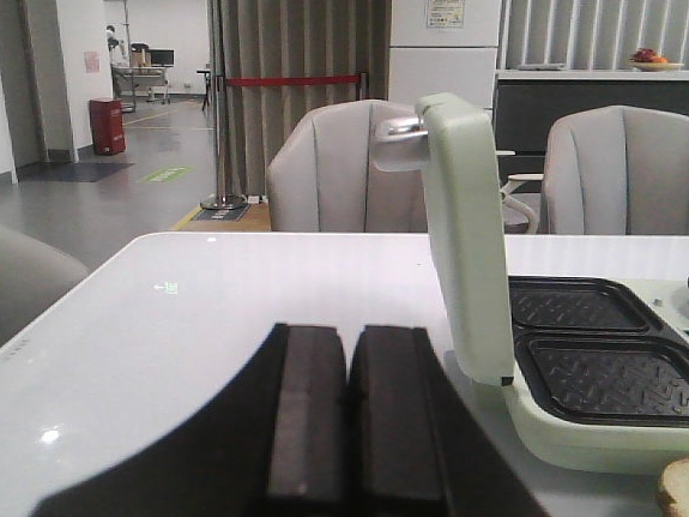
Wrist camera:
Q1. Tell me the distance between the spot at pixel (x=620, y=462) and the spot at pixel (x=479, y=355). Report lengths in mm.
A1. Approx. 114 mm.

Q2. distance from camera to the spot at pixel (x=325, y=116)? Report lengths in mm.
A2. Approx. 1428 mm.

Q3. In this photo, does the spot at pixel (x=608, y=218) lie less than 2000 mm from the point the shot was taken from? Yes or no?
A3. Yes.

